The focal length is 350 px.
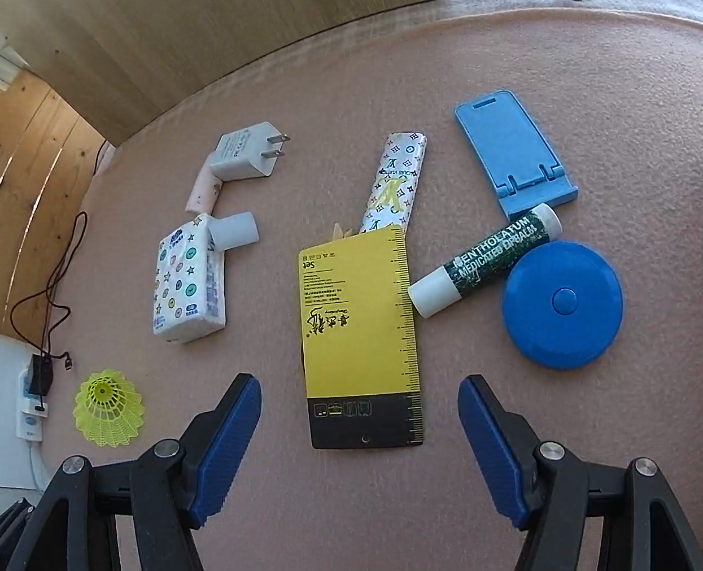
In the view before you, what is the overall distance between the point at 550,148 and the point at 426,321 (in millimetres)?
102

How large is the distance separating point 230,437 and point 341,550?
102mm

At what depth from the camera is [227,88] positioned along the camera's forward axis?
315 millimetres

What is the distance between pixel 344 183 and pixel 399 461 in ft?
0.482

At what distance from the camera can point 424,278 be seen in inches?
5.55

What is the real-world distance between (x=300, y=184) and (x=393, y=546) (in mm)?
205

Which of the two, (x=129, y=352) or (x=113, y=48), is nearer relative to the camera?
(x=129, y=352)

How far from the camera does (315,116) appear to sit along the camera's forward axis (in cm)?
22.5

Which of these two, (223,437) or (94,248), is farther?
(94,248)

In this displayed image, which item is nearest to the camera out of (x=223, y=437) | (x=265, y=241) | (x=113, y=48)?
(x=223, y=437)

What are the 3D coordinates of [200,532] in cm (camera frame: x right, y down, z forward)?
(-10.1, 16.3, 17.3)

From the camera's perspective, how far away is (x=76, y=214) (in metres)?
0.475

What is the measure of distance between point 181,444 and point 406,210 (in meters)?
0.133

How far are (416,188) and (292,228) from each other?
0.253 feet

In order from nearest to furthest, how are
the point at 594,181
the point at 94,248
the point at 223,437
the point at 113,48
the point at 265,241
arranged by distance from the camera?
the point at 223,437 < the point at 594,181 < the point at 265,241 < the point at 113,48 < the point at 94,248

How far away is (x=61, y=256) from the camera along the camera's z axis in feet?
1.477

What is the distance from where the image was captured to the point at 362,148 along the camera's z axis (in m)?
0.194

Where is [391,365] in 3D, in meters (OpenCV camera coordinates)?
(0.017, 0.033, 0.142)

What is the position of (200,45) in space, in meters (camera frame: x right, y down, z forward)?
(-0.166, -0.262, 0.289)

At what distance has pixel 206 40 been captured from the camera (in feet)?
0.928

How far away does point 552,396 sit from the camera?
0.115 meters

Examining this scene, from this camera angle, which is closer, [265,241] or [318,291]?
[318,291]

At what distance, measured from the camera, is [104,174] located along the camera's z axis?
1.501 ft
